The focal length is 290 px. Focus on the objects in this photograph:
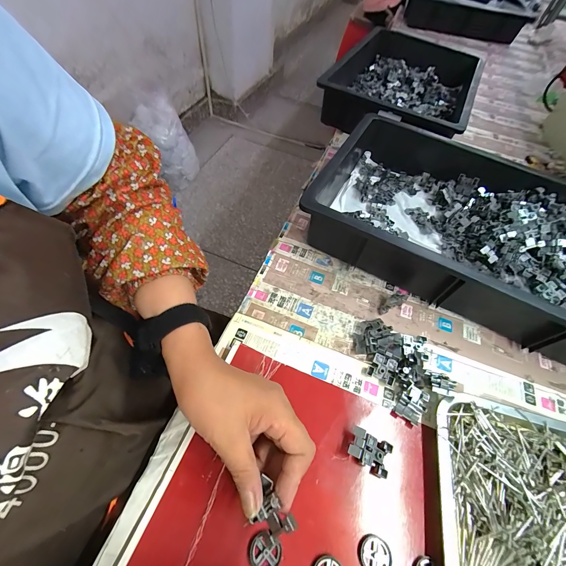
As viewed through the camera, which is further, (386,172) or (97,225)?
(386,172)

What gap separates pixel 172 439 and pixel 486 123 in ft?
3.346

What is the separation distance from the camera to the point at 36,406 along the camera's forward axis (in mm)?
174

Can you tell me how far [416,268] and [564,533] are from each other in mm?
278

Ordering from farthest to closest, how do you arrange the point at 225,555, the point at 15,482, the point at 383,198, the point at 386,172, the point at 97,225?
the point at 386,172
the point at 383,198
the point at 97,225
the point at 225,555
the point at 15,482

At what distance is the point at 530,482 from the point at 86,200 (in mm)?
507

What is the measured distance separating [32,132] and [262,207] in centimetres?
134.9

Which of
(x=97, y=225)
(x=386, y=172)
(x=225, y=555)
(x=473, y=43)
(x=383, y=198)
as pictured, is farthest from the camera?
(x=473, y=43)

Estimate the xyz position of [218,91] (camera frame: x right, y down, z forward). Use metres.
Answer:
(-0.416, -1.246, 1.850)

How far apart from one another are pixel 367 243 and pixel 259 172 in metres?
1.416

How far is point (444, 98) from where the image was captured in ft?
2.477

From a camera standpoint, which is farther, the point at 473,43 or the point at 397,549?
the point at 473,43

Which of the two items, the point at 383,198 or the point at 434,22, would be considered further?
the point at 434,22

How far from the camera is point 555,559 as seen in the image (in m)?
0.246

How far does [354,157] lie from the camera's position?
1.870 feet

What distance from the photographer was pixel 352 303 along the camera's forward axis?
0.406 meters

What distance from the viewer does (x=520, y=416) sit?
0.320 m

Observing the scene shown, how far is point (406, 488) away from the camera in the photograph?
0.939 ft

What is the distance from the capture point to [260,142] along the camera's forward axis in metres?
1.870

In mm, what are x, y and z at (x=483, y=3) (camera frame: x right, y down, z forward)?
(878, -1223, 1241)

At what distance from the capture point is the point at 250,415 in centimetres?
23.1

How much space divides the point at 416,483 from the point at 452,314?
0.745 feet

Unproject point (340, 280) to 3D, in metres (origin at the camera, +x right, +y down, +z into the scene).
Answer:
(0.086, -0.005, 0.427)
